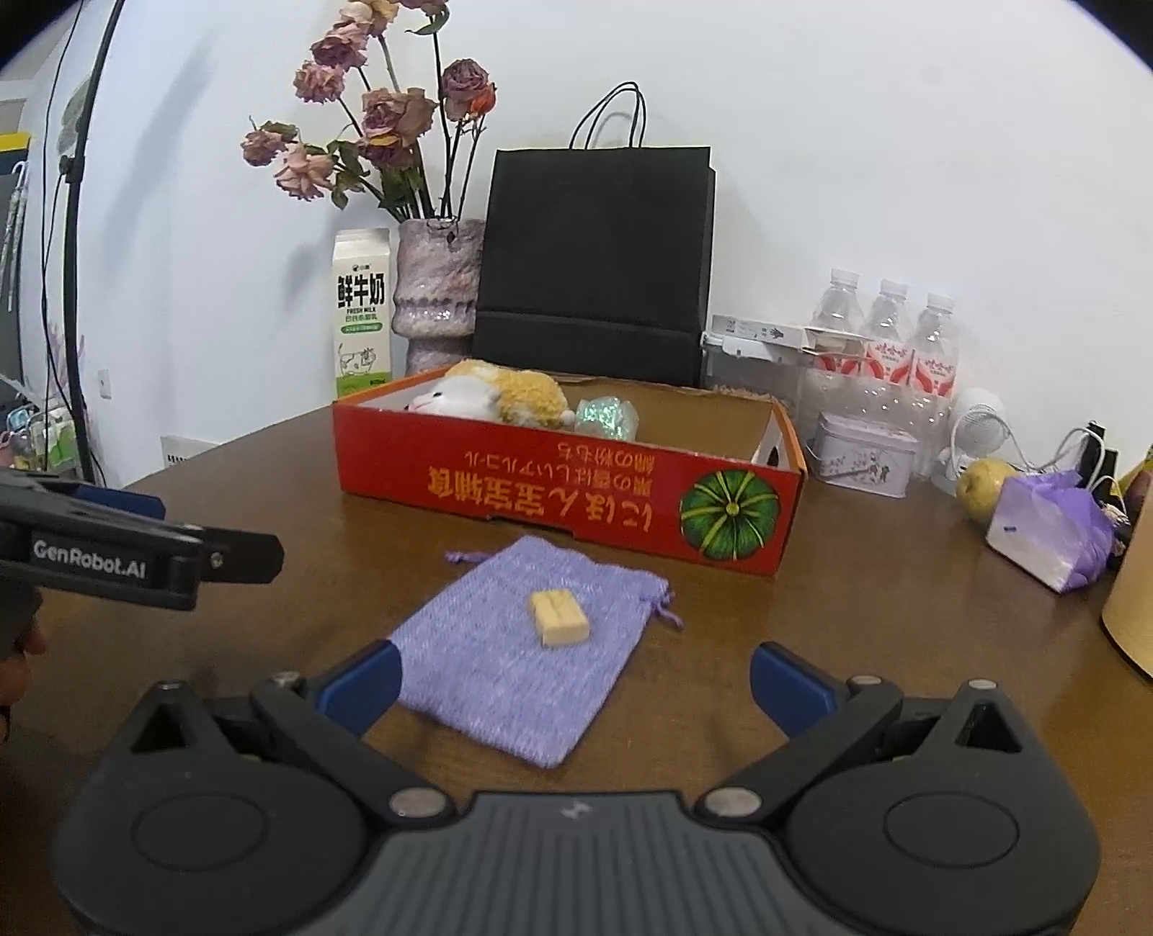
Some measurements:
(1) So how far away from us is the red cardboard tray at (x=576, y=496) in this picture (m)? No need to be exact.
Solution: Roughly 0.33 m from the viewpoint.
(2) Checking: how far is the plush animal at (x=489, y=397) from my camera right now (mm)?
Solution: Somewhere near 350 mm.
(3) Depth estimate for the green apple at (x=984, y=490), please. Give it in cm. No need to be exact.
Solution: Estimated at 40 cm.
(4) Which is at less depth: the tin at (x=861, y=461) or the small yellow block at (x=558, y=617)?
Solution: The closer one is the small yellow block.
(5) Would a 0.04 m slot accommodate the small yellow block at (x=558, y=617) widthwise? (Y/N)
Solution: Y
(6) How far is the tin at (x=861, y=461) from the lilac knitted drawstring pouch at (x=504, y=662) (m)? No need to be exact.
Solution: Approximately 0.42 m.
